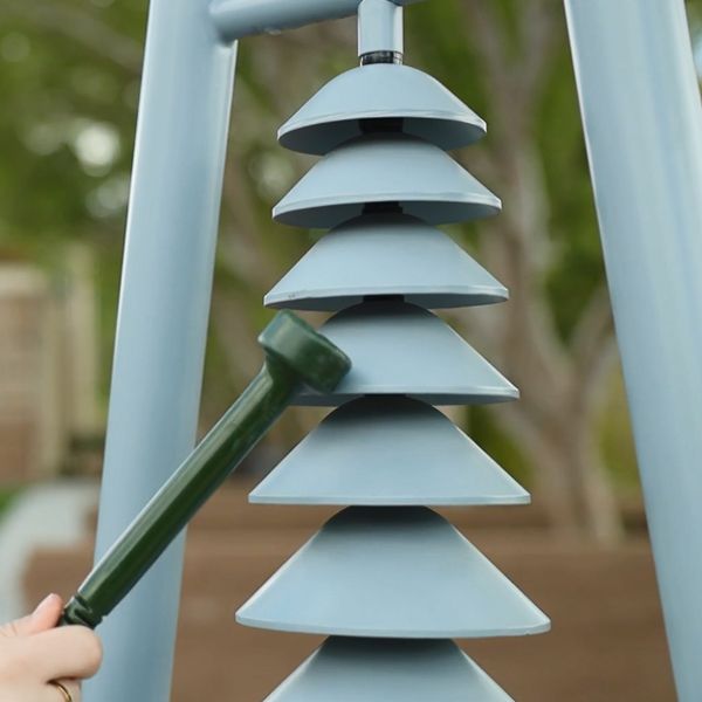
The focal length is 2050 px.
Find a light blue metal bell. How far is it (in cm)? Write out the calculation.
Location: (391, 582)
Edges: (269, 579), (548, 619)
Size in the image = √((548 - 269)² + (619 - 579)²) = 282 px
Actual size ≈ 15.5 cm
Distance = focal length · actual size / size in the image = 2050 · 15.5 / 282 = 112.7 cm
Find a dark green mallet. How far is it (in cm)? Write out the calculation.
Location: (211, 462)
Edges: (75, 621), (318, 334)
Size in the image = √((318 - 75)² + (621 - 334)²) = 376 px
Actual size ≈ 20.1 cm
Distance = focal length · actual size / size in the image = 2050 · 20.1 / 376 = 109.6 cm
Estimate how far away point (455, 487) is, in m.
1.119
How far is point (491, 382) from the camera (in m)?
1.151
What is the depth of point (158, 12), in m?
1.364
